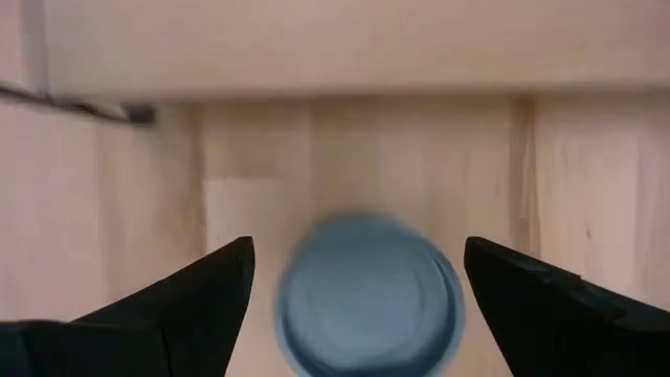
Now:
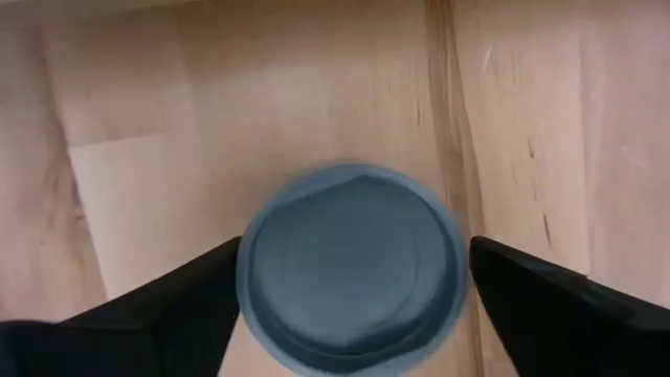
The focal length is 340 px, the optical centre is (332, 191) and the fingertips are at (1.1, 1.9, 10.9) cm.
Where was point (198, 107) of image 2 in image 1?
[314, 162]
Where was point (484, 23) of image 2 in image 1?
[561, 121]
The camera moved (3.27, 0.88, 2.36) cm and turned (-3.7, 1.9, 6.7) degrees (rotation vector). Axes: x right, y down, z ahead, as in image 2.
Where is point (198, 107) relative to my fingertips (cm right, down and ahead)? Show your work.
In image 1: (314, 162)
Lens distortion: small
Corrected for the turn = (314, 162) rotated by (3.7, -1.9, -6.7) degrees = (298, 143)
Shift in x = 298 - 198 = 100 px
Pixels from centre = 298 - 332 = -34 px
Depth = (focal length × move right - pixels from centre × move ahead) / shift = (340 × 3.27 - (-34) × 2.36) / 100 = (1111.8 - (-80.24)) / 100 = 1192.04 / 100 = 11.9 cm
Right of the camera = (x - centre x) × depth / focal length = (198 - 332) × 11.9 / 340 = -4.7 cm
Down from the camera = (y - centre y) × depth / focal length = (107 - 191) × 11.9 / 340 = -2.9 cm
Offset = (right, down, depth) - fingertips = (-4.7, -2.9, 11.9) - (1.1, 1.9, 10.9) = (-5.8, -4.8, 1.0) cm
Is that point where the fingertips would close? no
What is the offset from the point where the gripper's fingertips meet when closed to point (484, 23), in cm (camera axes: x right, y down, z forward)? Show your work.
In image 1: (561, 121)
Lens distortion: small
Corrected for the turn = (561, 121) rotated by (3.7, -1.9, -6.7) degrees = (538, 74)
Shift in x = 538 - 484 = 54 px
Pixels from centre = 538 - 332 = 206 px
Depth = (focal length × move right - pixels from centre × move ahead) / shift = (340 × 3.27 - 206 × 2.36) / 54 = (1111.8 - 486.16) / 54 = 625.64 / 54 = 11.6 cm
Right of the camera = (x - centre x) × depth / focal length = (484 - 332) × 11.6 / 340 = 5.2 cm
Down from the camera = (y - centre y) × depth / focal length = (23 - 191) × 11.6 / 340 = -5.7 cm
Offset = (right, down, depth) - fingertips = (5.2, -5.7, 11.6) - (1.1, 1.9, 10.9) = (4.1, -7.6, 0.7) cm
Is that point where the fingertips would close? no
